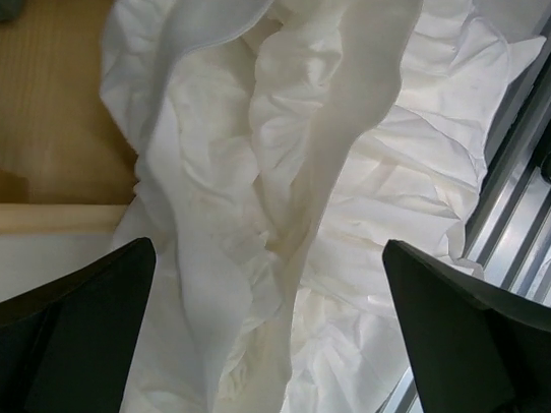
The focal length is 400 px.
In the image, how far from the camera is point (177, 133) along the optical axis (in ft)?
0.44

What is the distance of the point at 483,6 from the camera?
319mm

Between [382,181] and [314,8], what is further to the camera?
[382,181]

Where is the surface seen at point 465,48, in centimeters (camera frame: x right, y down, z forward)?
(12.4, -10.3, 25.4)

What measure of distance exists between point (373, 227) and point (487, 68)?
15.6 centimetres

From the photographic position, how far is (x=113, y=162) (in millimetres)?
244

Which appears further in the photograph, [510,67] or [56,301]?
[510,67]

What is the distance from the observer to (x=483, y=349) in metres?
0.08

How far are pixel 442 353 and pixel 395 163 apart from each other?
12.8cm

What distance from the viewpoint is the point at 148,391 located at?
225mm

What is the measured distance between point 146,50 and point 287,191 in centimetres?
8.4

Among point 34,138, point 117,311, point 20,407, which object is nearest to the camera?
point 20,407

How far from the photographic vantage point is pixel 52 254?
9.40 inches

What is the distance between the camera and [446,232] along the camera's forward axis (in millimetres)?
256

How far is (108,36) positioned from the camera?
14.3 centimetres

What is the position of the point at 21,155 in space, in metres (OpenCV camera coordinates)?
(-0.150, -0.030, 0.232)

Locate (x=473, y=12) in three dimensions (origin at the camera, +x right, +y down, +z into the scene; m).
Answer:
(0.138, -0.135, 0.272)

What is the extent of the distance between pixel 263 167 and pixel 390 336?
0.17 meters

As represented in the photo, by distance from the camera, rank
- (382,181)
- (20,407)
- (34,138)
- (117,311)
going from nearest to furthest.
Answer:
(20,407)
(117,311)
(382,181)
(34,138)

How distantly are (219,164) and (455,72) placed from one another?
0.18 m

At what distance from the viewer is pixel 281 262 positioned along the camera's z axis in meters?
0.18

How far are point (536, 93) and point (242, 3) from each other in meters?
0.32

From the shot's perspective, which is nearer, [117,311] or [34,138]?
[117,311]
